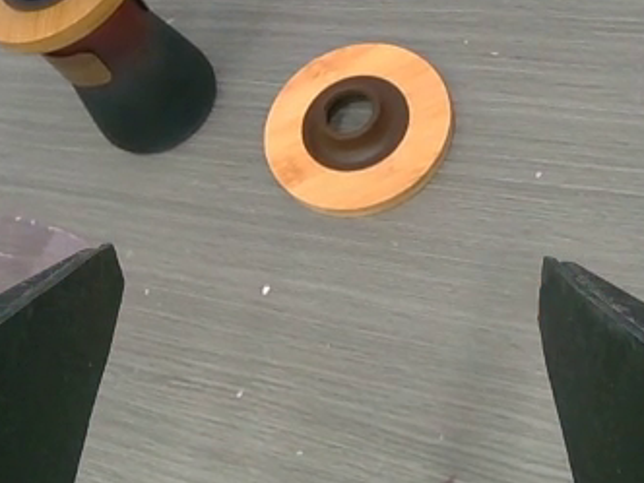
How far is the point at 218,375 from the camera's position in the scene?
1.459 feet

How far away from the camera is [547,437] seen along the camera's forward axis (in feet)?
1.24

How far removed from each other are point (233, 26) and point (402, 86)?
0.497 ft

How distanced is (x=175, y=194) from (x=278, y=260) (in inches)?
3.63

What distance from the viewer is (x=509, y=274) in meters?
0.41

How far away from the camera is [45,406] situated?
118mm

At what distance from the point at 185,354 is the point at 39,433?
0.34 metres

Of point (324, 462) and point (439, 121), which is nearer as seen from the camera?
point (324, 462)

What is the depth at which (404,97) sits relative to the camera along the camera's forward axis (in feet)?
1.52

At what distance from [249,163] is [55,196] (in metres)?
0.15

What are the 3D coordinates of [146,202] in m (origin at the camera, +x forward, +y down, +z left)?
(0.508, -0.026, 0.117)

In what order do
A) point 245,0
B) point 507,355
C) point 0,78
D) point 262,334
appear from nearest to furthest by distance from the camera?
point 507,355 → point 262,334 → point 245,0 → point 0,78

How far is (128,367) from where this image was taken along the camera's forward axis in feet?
1.52

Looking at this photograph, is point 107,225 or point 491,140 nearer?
point 491,140

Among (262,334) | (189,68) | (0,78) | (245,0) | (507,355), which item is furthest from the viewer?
(0,78)

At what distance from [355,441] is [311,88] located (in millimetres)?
221

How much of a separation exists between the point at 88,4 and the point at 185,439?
24.2cm

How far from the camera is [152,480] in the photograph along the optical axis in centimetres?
43.3

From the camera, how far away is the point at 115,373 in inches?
18.34

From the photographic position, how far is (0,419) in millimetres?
102

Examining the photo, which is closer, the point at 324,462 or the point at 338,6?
the point at 324,462

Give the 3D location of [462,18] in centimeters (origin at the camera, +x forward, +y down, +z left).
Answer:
(48.9, -14.7, -9.3)

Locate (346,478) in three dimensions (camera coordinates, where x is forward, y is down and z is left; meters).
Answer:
(0.401, 0.122, -0.013)
